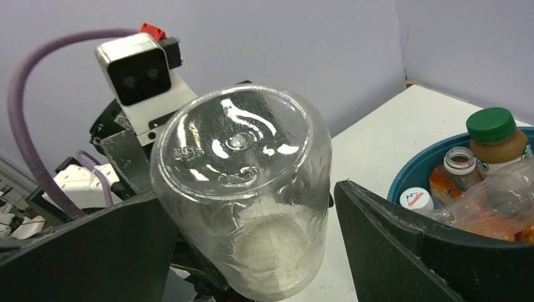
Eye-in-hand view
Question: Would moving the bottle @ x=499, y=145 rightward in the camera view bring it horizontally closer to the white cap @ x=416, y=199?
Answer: no

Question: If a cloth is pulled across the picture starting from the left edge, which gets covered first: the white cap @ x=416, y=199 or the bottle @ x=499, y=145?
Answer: the white cap

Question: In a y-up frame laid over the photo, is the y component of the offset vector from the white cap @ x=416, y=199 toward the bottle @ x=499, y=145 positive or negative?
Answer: positive

